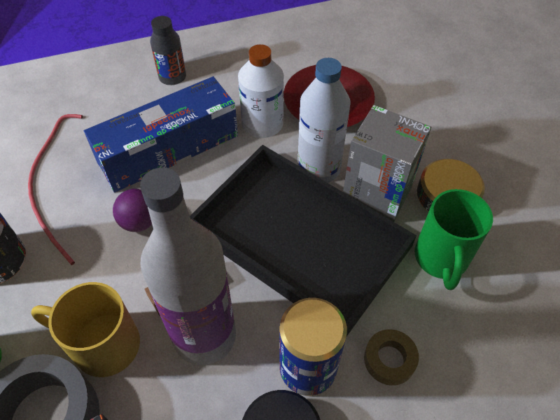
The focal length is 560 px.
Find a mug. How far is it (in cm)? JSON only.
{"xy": [447, 247], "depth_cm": 65.7}
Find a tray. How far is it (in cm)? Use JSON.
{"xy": [304, 234], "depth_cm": 74.8}
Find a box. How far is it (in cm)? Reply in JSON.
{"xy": [163, 132], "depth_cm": 75.8}
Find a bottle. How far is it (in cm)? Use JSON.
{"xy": [186, 274], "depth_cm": 48.7}
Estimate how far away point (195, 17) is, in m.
2.12
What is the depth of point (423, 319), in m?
0.69
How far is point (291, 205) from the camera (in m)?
0.78
